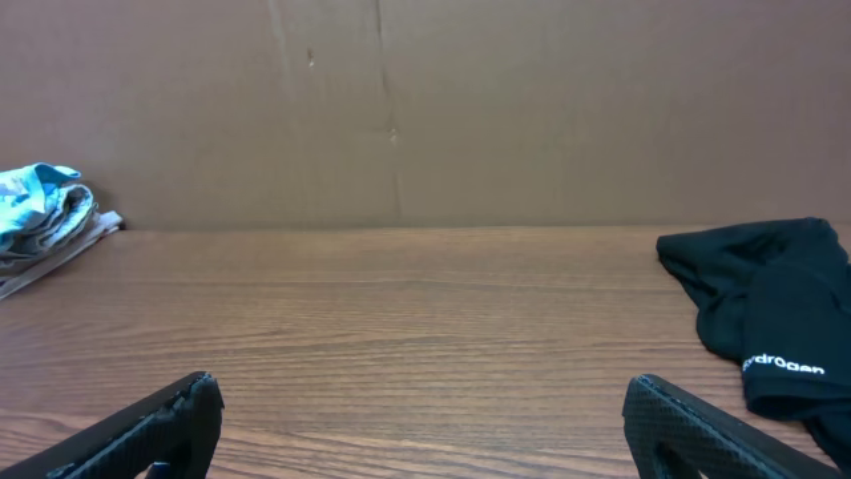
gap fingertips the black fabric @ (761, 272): 0.446 metres
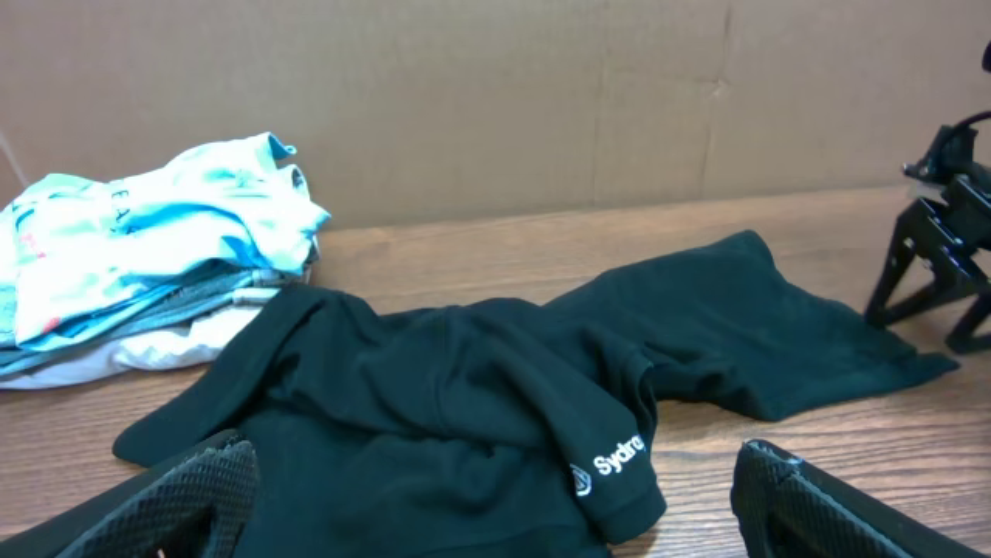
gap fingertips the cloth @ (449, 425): 0.212 metres
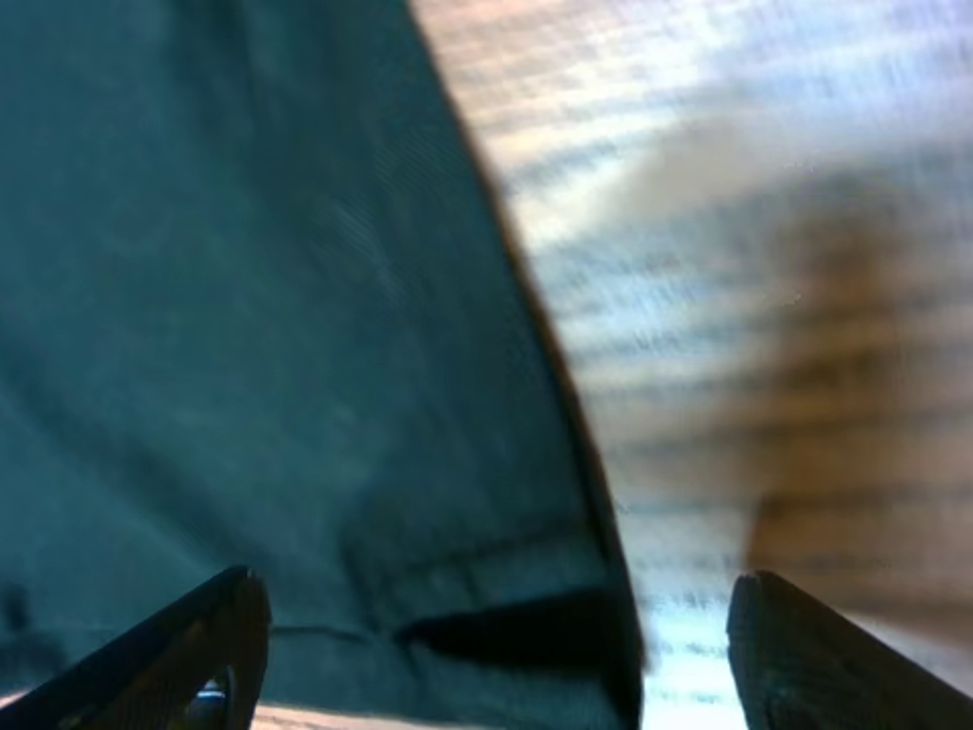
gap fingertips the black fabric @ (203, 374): 0.072 metres
